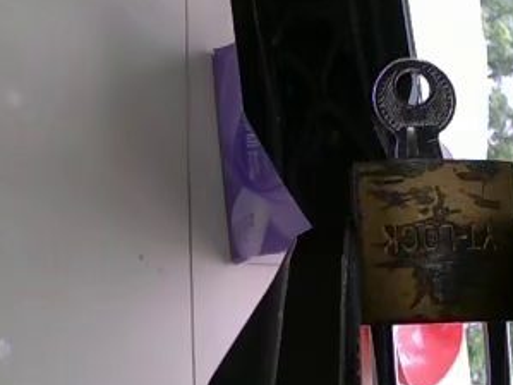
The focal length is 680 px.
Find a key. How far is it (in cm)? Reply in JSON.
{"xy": [412, 110], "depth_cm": 10.4}
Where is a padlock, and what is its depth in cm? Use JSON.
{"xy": [431, 241], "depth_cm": 9.8}
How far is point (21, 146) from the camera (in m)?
0.246
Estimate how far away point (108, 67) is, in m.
0.292
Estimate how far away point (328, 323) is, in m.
0.071
